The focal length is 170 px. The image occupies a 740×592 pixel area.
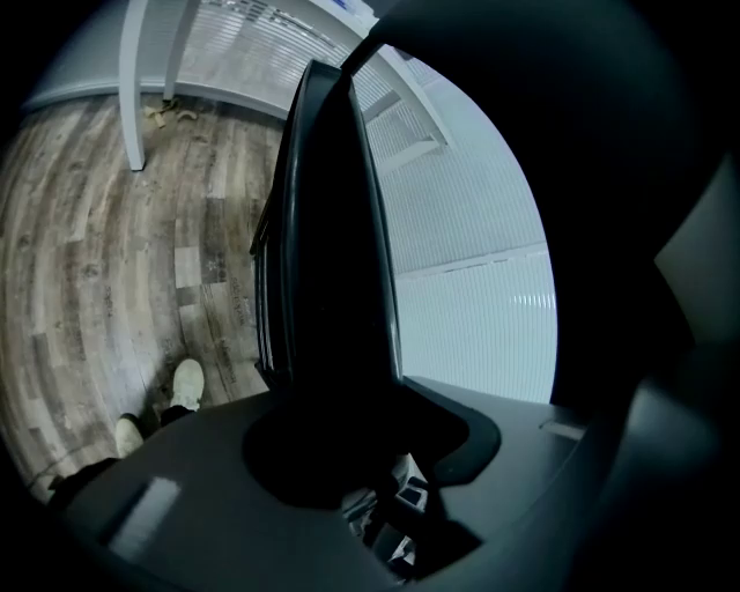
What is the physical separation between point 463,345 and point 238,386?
1.057 meters

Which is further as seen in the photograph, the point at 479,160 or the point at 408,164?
the point at 408,164

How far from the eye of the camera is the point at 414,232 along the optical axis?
929mm

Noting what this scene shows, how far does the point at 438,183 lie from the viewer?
79.0 centimetres

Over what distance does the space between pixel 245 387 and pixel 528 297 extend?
1257 mm

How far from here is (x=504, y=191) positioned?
1.966 feet

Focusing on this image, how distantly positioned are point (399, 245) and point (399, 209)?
21.8 centimetres

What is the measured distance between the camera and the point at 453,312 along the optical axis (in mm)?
851

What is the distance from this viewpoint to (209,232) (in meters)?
0.522

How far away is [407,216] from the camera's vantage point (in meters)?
0.942

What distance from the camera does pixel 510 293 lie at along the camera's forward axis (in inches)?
26.01

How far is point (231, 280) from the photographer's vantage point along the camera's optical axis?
22.86 inches

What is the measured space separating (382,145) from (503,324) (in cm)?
129.6

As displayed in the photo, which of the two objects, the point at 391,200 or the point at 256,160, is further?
the point at 391,200

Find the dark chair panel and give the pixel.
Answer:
[330,256]

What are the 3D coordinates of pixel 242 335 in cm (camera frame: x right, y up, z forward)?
(-49.1, -16.6, 58.6)

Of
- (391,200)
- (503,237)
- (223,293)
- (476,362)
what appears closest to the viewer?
(223,293)

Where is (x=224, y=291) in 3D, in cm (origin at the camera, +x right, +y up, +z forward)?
(-54.6, 0.7, 55.7)
